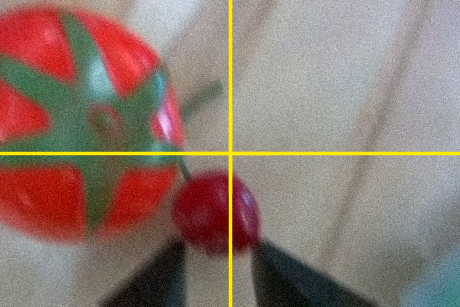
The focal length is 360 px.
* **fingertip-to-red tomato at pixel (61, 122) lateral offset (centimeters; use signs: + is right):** -3.9
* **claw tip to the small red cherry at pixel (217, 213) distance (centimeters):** 1.5
